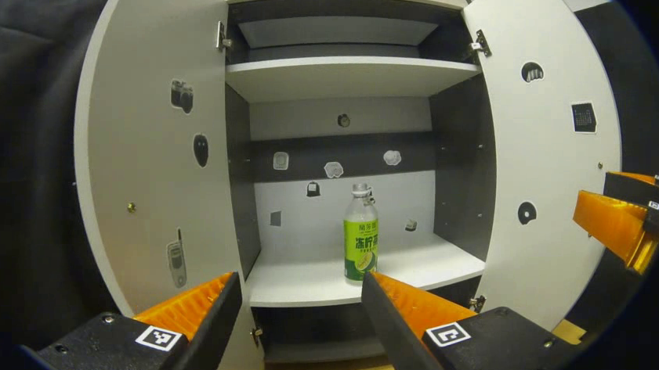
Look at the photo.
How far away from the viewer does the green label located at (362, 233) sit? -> 41.5 centimeters.
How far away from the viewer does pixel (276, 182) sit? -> 62.0 centimeters.
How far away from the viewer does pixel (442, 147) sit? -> 61.1 centimeters.
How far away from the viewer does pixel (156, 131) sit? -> 16.0 centimeters.
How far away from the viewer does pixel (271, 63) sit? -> 35.1 centimeters.
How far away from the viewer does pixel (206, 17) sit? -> 22.8 centimeters.
